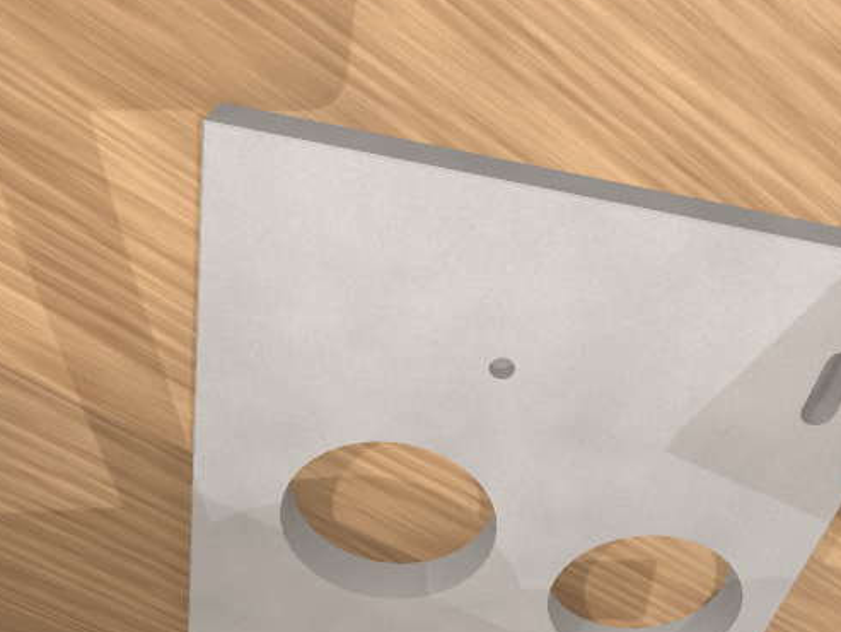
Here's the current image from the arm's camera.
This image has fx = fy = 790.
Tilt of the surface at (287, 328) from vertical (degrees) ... 90
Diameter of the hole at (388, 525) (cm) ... 5
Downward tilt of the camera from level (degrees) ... 58
